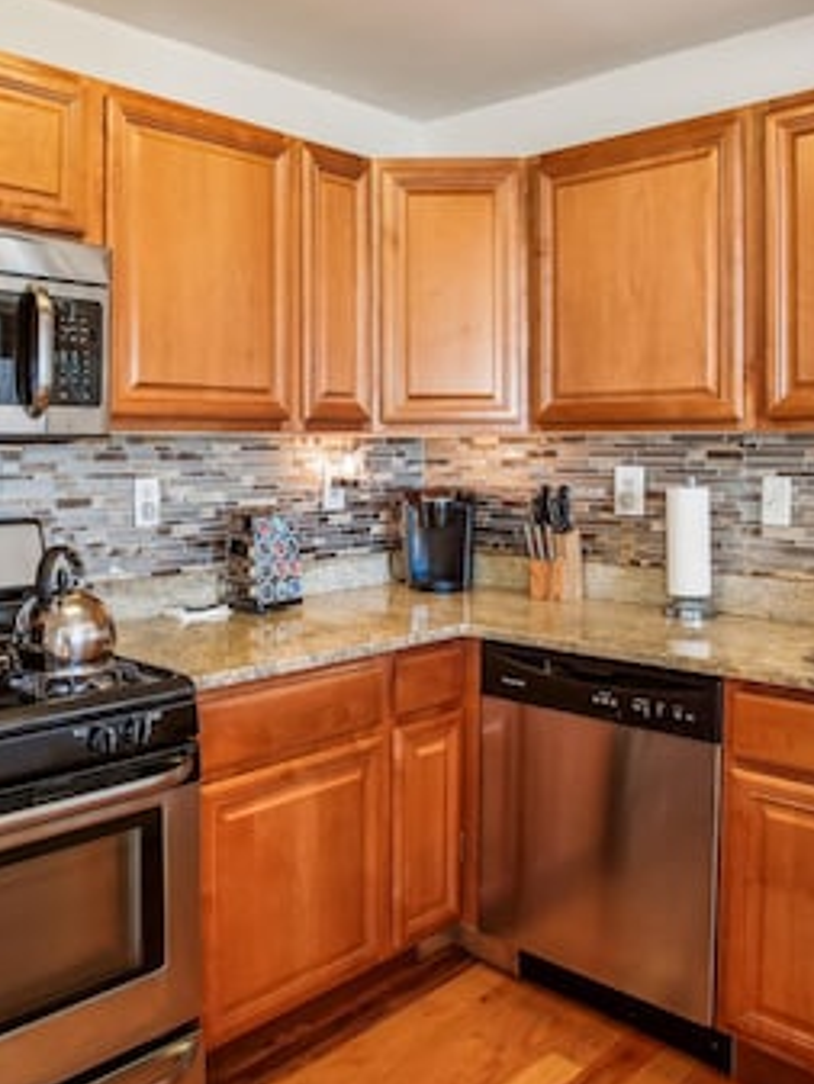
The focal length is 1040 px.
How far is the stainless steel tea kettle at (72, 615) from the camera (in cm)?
207.4
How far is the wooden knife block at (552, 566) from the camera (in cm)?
302.5
